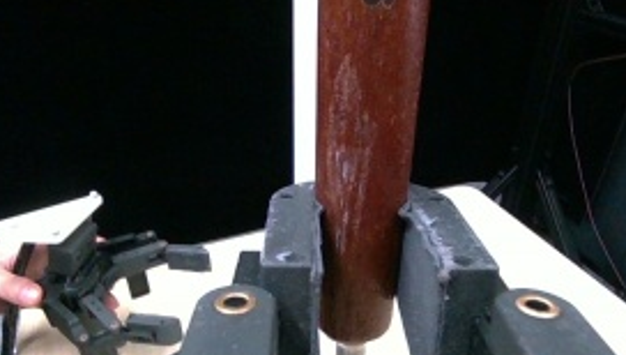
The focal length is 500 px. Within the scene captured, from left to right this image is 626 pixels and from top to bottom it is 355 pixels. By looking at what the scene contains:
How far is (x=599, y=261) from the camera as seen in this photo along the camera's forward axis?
1445mm

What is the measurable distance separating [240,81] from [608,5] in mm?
936

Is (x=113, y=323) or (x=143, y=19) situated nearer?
(x=113, y=323)

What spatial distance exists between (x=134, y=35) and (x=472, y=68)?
823 mm

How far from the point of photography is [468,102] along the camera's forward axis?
1.33m

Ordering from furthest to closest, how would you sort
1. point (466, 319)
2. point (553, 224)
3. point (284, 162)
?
point (553, 224) > point (284, 162) > point (466, 319)

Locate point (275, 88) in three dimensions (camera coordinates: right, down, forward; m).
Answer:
(-0.080, -0.186, 1.058)

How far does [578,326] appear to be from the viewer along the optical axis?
0.208 ft

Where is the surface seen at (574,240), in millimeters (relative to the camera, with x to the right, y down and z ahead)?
(765, 186, 1464)

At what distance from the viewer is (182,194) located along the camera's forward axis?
1.08 meters

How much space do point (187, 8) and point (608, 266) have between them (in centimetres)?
131.8

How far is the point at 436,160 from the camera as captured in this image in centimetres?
137.6

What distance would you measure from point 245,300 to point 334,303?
32mm

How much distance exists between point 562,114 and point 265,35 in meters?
0.86

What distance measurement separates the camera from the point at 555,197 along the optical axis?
55.16 inches

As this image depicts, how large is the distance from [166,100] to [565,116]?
3.486ft

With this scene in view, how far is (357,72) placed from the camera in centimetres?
7.7

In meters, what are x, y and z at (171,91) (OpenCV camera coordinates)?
(-0.273, -0.167, 0.966)

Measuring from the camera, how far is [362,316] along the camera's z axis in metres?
0.10

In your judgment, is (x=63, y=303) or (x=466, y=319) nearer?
(x=466, y=319)

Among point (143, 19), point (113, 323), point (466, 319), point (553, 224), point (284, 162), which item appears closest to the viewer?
point (466, 319)

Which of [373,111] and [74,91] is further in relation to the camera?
[74,91]

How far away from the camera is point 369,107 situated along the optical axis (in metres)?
0.08
